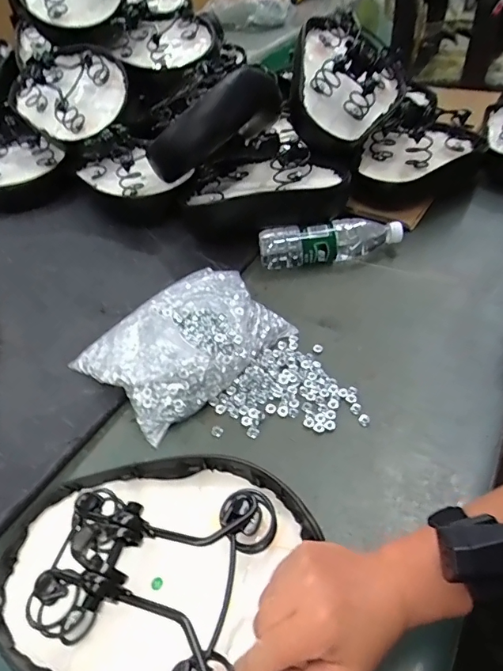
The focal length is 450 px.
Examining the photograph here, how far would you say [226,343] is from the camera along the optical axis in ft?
1.850

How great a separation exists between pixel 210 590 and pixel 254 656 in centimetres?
7.6

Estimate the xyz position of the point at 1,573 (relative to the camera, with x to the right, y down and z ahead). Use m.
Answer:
(-0.216, 0.205, 0.388)

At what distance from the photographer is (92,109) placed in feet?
3.057

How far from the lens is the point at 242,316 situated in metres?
0.587

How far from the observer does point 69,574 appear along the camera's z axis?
0.323m

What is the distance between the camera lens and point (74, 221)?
0.893m

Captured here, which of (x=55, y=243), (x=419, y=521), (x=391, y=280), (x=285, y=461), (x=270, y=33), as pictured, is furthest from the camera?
(x=270, y=33)

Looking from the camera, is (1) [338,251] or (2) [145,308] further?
(1) [338,251]

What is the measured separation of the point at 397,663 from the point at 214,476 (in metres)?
0.210

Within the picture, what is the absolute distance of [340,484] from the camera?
47.1 centimetres

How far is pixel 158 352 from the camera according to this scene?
1.819 ft

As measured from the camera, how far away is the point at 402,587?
12.26 inches

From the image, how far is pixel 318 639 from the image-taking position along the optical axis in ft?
0.931

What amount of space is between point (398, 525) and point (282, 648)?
19.0 cm

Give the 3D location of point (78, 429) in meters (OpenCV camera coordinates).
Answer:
(-0.208, 0.113, 0.539)

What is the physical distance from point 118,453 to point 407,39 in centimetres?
156.7

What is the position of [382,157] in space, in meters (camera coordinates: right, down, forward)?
(0.237, -0.322, 0.813)

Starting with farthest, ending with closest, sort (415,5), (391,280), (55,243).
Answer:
(415,5)
(55,243)
(391,280)

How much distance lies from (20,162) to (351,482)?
0.954 m

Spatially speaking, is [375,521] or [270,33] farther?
[270,33]

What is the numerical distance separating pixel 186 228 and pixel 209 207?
79 millimetres

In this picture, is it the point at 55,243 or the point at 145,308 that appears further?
the point at 55,243
